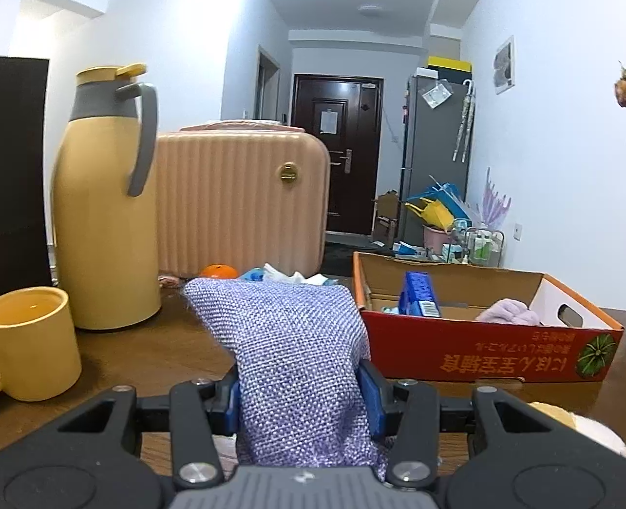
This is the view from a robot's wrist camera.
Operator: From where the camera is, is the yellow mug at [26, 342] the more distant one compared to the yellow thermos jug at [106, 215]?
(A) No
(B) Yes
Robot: A
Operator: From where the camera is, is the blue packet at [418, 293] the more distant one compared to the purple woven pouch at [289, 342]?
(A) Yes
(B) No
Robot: A
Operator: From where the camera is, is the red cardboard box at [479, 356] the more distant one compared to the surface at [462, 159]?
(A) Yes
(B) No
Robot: B
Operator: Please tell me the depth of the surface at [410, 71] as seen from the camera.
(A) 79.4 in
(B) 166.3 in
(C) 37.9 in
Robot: B
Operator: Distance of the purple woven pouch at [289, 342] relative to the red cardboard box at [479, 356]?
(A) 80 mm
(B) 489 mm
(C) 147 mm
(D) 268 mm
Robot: D
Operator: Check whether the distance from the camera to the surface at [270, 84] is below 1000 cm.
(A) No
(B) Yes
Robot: B
